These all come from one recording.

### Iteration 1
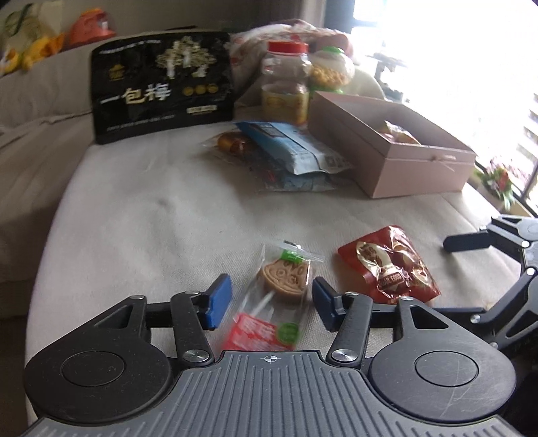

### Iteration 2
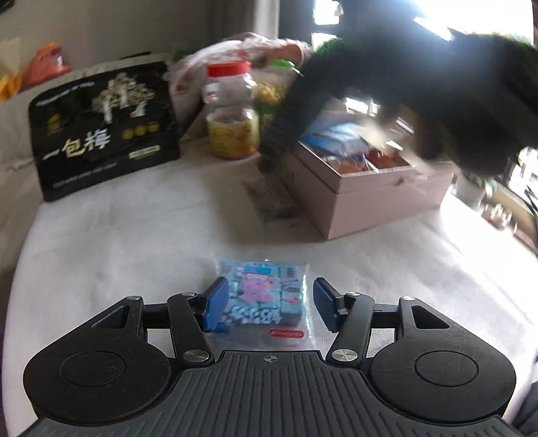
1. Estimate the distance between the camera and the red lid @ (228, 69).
29.8 centimetres
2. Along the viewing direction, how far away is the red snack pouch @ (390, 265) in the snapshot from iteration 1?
17.0 centimetres
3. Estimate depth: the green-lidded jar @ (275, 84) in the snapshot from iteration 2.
36.6 centimetres
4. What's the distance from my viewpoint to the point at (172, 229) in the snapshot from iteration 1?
20.1 centimetres
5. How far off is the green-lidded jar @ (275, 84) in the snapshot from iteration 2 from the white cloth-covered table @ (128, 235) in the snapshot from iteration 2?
31.5 centimetres
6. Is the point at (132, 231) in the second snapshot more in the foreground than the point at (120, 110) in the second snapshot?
Yes
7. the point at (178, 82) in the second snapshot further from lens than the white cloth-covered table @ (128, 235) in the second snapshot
Yes
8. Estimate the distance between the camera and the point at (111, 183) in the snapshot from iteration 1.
24.3 centimetres
